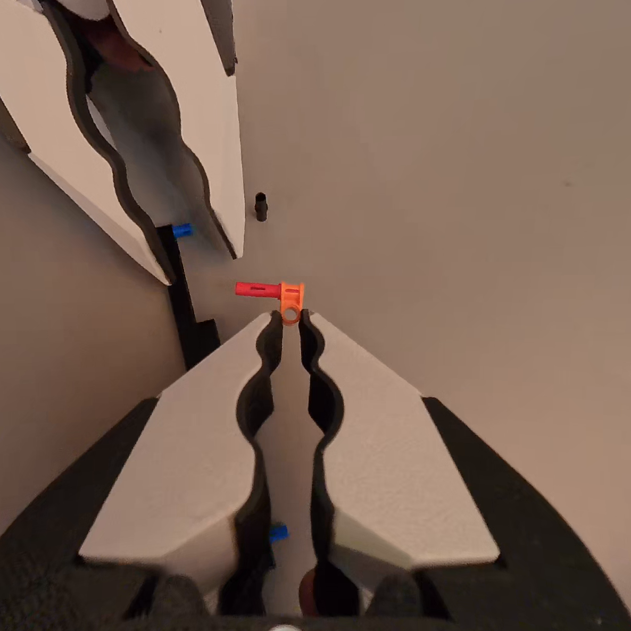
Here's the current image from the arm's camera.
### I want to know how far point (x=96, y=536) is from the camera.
61 mm

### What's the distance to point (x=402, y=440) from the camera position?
83 mm

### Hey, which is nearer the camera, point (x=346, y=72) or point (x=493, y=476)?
Point (x=493, y=476)

